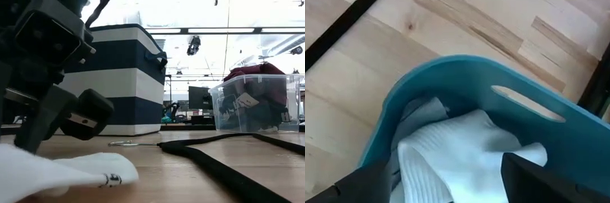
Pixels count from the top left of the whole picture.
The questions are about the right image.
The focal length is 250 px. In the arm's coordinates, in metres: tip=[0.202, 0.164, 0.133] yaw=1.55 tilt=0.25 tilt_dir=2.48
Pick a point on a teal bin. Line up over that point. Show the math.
Teal bin: pixel (582, 140)
Spot straight below the gripper: (426, 135)
Gap right in the image: about 0.117 m
Gap up in the image: about -0.004 m
Image right, in the arm's axes = (cos(yaw), sin(yaw)) = (cos(1.55), sin(1.55)) = (0.021, 1.000)
Image up, in the arm's axes = (-sin(yaw), cos(yaw)) = (-1.000, 0.021)
Move = gap right * image right + gap up * image up = 0.117 * (0.021, 1.000) + (-0.004) * (-1.000, 0.021) = (0.006, 0.117) m
Goal = tip + move = (0.202, 0.164) + (0.006, 0.117) = (0.208, 0.281) m
Distance to move = sqrt(0.006^2 + 0.117^2) = 0.117 m
Lined up already (within 0.02 m)? 0.117 >= 0.02, so no
